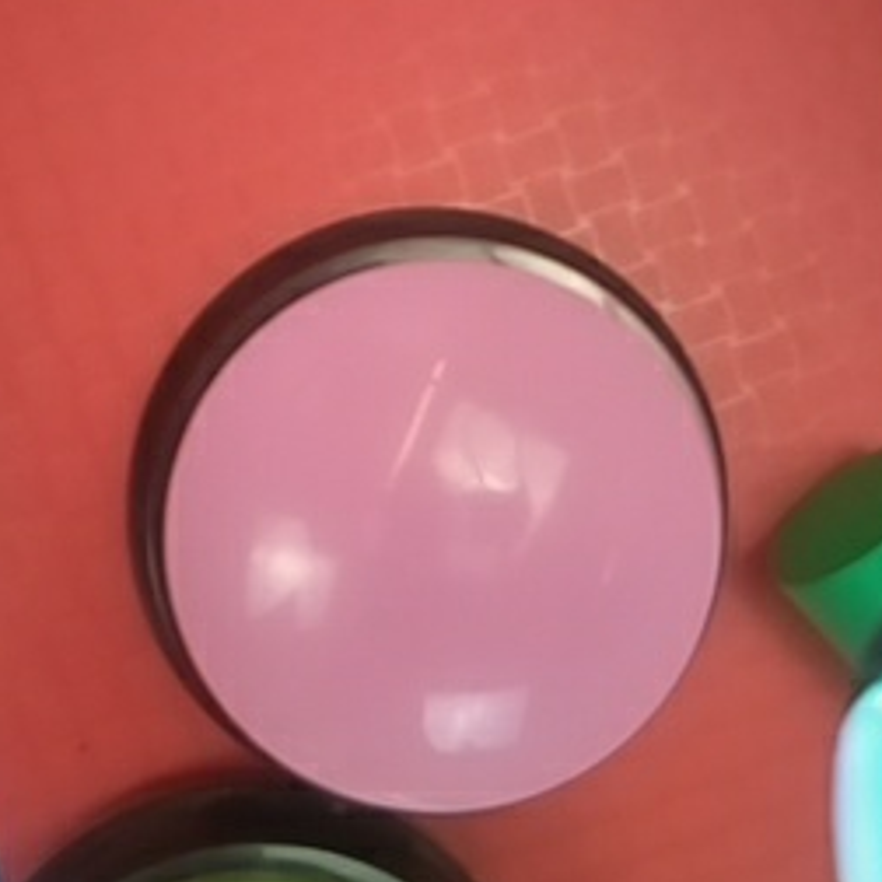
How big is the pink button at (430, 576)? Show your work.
Physical size ≈ 7.1 cm
Endpoints: (403, 808), (471, 242)
Size in pixels = √((471 − 403)² + (808 − 242)²) = 570 px
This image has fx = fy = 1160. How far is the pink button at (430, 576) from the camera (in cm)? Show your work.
Distance = focal length × physical size ÷ size in pixels = 1160 × 7.1 ÷ 570 = 14.4 cm
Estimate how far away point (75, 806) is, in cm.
17.2
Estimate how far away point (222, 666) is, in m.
0.142
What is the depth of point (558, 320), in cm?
14.4
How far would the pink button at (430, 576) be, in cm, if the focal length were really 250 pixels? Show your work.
Distance = focal length × physical size ÷ size in pixels = 250 × 7.1 ÷ 570 = 3.1 cm
